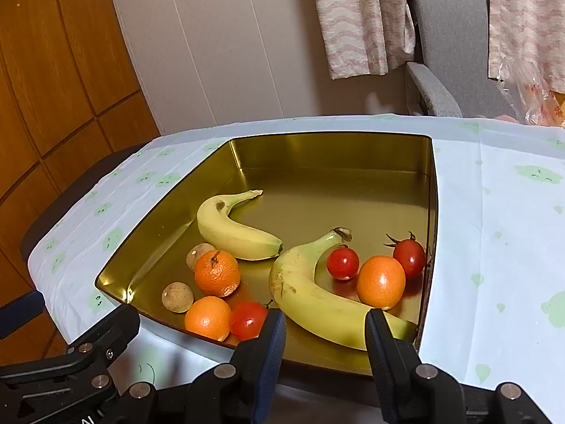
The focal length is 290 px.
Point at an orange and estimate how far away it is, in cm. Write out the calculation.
Location: (381, 281)
Opposite edges: (357, 276), (405, 287)
Size in the image = √((405 − 357)² + (287 − 276)²) = 49 px
Real size ≈ 3.5 cm
Distance from the camera = focal length × real size / size in the image = 290 × 3.5 / 49 = 20.7 cm
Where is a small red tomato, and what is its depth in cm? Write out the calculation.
Location: (342, 264)
Opposite edges: (335, 249), (350, 278)
Size in the image = √((350 − 335)² + (278 − 249)²) = 33 px
Real size ≈ 2.6 cm
Distance from the camera = focal length × real size / size in the image = 290 × 2.6 / 33 = 22.8 cm
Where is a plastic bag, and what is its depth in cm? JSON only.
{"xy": [527, 92], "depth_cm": 51.9}
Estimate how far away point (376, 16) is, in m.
0.777
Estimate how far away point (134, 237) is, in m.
0.254
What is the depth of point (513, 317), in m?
0.177
